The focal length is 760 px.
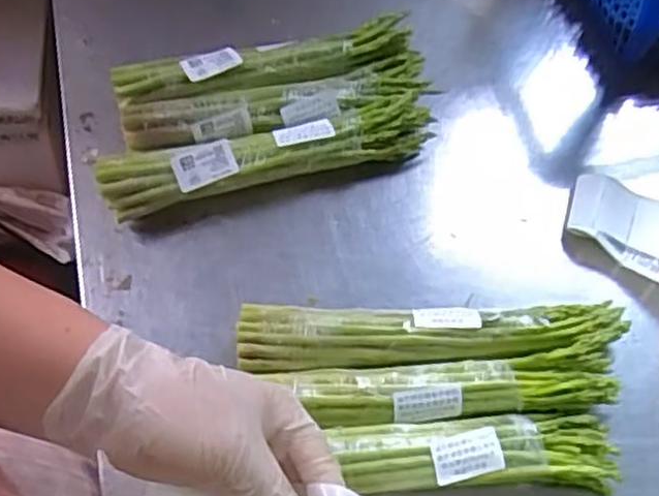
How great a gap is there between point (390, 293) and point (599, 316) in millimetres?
160

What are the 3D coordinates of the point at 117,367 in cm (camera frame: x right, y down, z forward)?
(-9.7, 5.4, 34.4)

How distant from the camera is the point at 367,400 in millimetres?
531

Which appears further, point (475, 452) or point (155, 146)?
point (155, 146)

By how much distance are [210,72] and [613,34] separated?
0.37 meters

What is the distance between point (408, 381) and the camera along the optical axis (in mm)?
539

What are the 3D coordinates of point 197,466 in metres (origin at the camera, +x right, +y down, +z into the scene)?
(-0.059, 0.098, 0.339)

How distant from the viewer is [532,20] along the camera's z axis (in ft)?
2.47

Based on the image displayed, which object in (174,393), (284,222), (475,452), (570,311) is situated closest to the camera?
(174,393)

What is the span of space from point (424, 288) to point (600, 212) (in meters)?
0.16

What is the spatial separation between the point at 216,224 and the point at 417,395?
0.22 m

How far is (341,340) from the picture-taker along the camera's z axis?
54.5 centimetres

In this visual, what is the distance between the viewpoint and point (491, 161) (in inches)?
26.27

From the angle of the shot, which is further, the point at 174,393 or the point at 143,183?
the point at 143,183

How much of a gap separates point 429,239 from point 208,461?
0.34 m

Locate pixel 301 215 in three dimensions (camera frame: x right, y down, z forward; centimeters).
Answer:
(-2.4, -2.7, 63.3)

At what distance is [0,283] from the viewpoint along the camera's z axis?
36.0 centimetres

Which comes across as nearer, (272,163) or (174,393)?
(174,393)

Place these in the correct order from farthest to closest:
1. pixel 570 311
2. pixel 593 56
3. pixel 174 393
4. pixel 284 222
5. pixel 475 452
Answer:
pixel 593 56 > pixel 284 222 > pixel 570 311 > pixel 475 452 > pixel 174 393

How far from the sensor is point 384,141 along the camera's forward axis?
0.64m

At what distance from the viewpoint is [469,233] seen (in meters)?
0.63

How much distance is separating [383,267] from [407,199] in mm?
68

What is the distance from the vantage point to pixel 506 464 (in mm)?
520
